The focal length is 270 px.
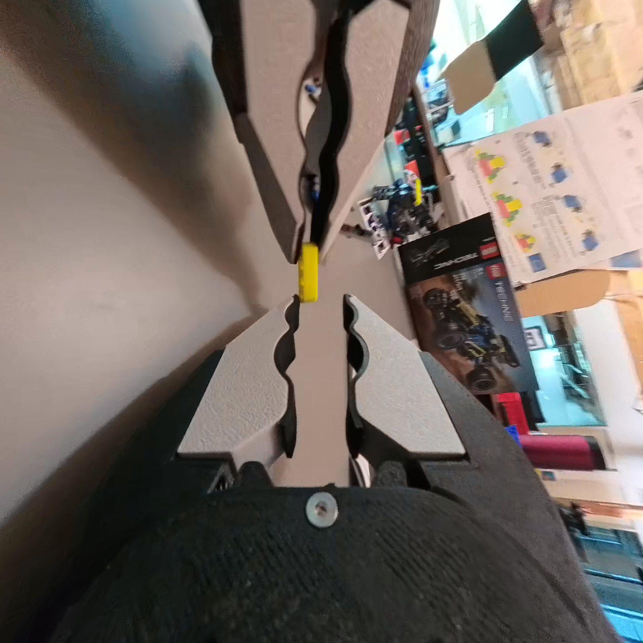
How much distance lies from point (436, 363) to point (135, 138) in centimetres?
14.8

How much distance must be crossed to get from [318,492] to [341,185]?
119 millimetres

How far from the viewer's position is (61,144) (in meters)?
0.09

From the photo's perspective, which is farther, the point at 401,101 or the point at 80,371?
the point at 401,101

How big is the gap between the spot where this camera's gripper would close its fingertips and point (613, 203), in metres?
0.64

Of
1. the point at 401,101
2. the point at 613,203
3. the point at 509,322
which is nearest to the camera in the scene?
the point at 401,101

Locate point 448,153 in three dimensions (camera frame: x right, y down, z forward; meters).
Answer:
(0.235, -0.310, 0.499)

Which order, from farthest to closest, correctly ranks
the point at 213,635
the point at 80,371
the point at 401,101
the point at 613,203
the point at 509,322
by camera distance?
the point at 613,203, the point at 509,322, the point at 401,101, the point at 80,371, the point at 213,635

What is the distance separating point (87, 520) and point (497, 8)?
806.8 cm

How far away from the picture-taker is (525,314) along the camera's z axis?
468 mm

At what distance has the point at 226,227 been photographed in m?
0.14

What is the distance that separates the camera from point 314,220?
13.6 cm

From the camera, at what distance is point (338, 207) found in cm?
12.7

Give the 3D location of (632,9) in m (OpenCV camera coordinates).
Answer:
(4.471, -4.481, 3.879)

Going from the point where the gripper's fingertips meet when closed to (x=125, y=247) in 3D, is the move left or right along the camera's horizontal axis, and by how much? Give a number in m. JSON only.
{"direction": "left", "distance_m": 0.072}

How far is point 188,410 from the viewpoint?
0.238 ft

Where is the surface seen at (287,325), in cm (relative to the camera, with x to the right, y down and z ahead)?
(-1.3, 0.2, 10.6)

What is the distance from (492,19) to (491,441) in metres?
7.88

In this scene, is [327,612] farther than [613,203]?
No

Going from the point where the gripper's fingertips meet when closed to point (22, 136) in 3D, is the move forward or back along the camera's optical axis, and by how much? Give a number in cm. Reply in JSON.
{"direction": "back", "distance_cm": 7.1}

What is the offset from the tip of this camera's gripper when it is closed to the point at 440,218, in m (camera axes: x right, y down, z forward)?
(0.265, -0.216, 0.448)

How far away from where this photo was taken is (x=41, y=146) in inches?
3.36

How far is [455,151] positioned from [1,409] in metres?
0.64

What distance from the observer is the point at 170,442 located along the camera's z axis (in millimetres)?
65

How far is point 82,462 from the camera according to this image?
3.04 inches

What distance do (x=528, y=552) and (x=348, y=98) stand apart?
14.5 cm
